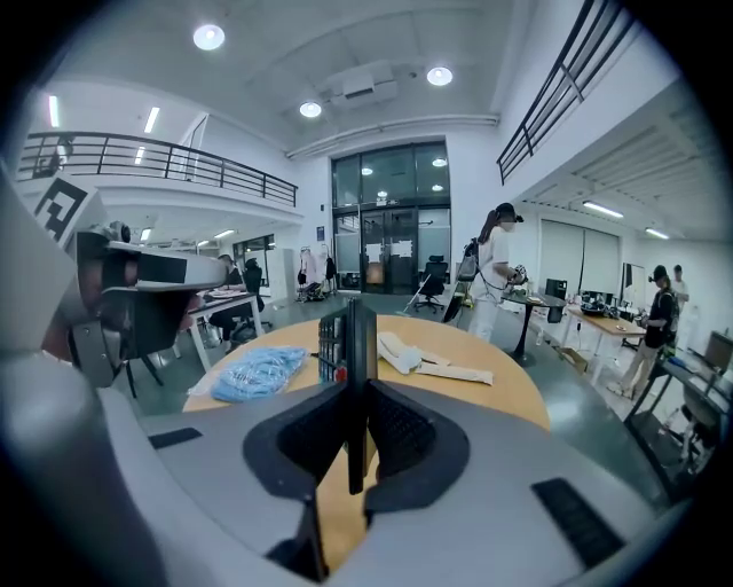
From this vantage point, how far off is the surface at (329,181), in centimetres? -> 457
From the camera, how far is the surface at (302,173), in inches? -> 183
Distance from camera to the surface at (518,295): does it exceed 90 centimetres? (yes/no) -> yes
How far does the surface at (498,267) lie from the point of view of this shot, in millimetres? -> 1146
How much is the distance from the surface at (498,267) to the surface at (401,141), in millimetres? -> 4701
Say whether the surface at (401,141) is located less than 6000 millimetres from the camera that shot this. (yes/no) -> yes
